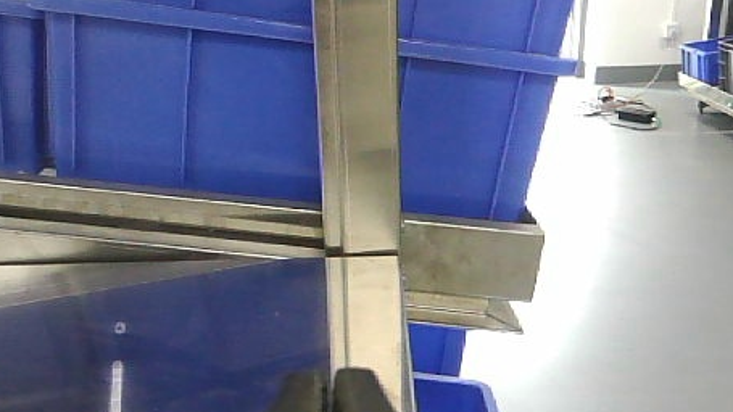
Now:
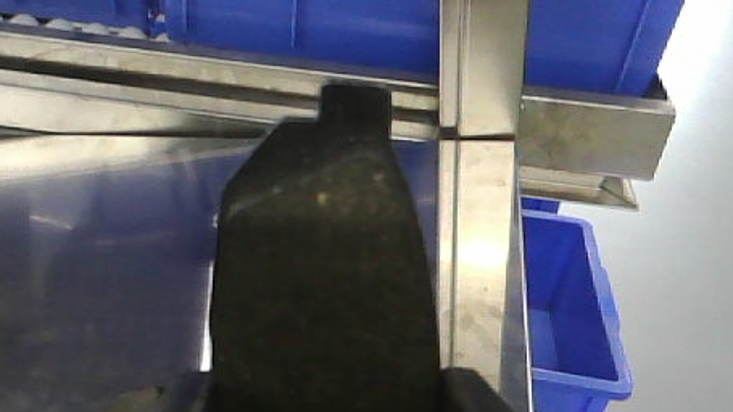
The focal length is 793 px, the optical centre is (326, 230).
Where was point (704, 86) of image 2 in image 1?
[584, 278]
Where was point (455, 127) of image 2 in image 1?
[340, 247]
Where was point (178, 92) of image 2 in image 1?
[62, 222]
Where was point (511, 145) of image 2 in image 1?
[395, 259]
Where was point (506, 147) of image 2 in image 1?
[390, 259]
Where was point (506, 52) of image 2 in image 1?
[383, 169]
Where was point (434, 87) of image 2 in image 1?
[319, 213]
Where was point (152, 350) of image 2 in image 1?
out of view
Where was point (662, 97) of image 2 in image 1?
[532, 222]
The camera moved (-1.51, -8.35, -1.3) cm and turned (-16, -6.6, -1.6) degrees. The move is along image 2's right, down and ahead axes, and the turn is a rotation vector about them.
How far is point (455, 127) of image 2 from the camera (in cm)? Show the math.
In image 1: (340, 247)
Lens distortion: small
Corrected for the turn = (340, 247) rotated by (16, 6.6, 1.6) degrees = (437, 22)
Disparity in y = 22 - 127 = -105 px
Pixels from centre = 22 - 230 = -208 px
Depth = (focal length * move down - pixels from centre * move ahead) / disparity = (793 * (-8.35) - (-208) * (-1.3)) / (-105) = (-6621.55 - 270.4) / (-105) = -6891.95 / (-105) = 65.6 cm
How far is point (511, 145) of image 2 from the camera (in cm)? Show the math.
In image 1: (395, 259)
Lens distortion: small
Corrected for the turn = (395, 259) rotated by (16, 6.6, 1.6) degrees = (495, 35)
Disparity in y = 35 - 145 = -110 px
Pixels from centre = 35 - 230 = -195 px
Depth = (focal length * move down - pixels from centre * move ahead) / disparity = (793 * (-8.35) - (-195) * (-1.3)) / (-110) = (-6621.55 - 253.5) / (-110) = -6875.05 / (-110) = 62.5 cm
